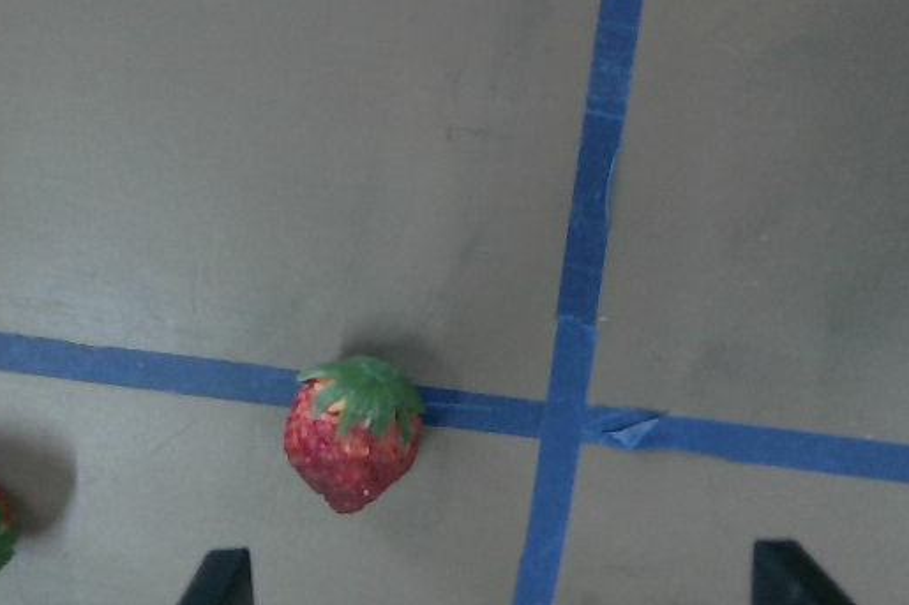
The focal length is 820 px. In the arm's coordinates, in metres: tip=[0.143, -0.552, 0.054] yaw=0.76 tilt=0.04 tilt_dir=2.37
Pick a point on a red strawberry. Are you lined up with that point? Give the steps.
Red strawberry: at (352, 434)
Going straight down, the gripper lands at: (485, 483)
Error right in the picture ≈ -0.031 m
Error up in the picture ≈ 0.021 m
Picture right, in the arm's axes = (cos(yaw), sin(yaw)) = (cos(0.76), sin(0.76)) = (0.725, 0.689)
Picture up, in the arm's axes = (-sin(yaw), cos(yaw)) = (-0.689, 0.725)
Move = error right * picture right + error up * picture up = -0.031 * (0.725, 0.689) + 0.021 * (-0.689, 0.725) = (-0.037, -0.006) m
New position = tip + move = (0.143, -0.552) + (-0.037, -0.006) = (0.106, -0.558) m
Distance to move = sqrt((-0.037)^2 + (-0.006)^2) = 0.037 m
Lined up (within 0.02 m)? 0.037 >= 0.02, so no
